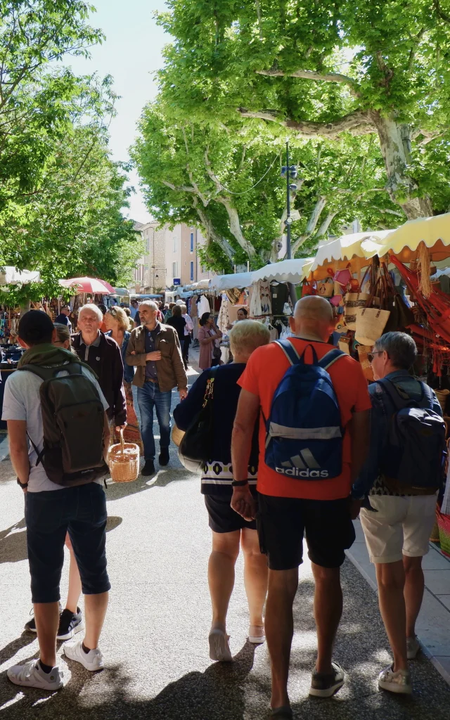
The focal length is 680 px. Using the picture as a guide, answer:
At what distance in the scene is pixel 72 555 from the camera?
3865 millimetres

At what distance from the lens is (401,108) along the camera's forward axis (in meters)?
11.2

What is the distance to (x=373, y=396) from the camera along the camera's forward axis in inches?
139

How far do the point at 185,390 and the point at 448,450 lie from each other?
303 cm

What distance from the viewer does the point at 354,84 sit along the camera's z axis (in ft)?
37.8

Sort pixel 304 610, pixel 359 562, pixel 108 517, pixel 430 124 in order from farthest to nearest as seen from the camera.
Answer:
1. pixel 430 124
2. pixel 108 517
3. pixel 359 562
4. pixel 304 610

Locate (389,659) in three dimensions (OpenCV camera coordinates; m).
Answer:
(0.84, 1.54, 3.49)

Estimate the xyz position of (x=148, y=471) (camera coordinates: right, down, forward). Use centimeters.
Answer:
(-86, 124, 757)

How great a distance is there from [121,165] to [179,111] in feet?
32.5

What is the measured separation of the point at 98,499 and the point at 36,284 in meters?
9.53

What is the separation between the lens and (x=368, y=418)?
3104 mm

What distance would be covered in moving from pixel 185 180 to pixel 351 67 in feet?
47.6

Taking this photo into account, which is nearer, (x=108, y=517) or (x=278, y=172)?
(x=108, y=517)

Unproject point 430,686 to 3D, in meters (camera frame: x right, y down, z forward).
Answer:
(0.97, 1.55, 3.23)

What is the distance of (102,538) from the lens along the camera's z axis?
3.34 meters

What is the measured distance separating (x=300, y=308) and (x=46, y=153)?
7.29 meters

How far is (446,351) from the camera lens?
17.5 ft

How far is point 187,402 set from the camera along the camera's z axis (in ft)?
11.7

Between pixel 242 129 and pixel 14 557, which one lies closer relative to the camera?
pixel 14 557

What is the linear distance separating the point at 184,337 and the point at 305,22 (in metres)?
8.44

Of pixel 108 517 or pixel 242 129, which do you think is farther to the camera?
pixel 242 129

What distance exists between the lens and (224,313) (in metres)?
15.8

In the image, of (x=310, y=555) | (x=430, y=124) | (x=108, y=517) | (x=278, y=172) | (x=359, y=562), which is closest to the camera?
(x=310, y=555)
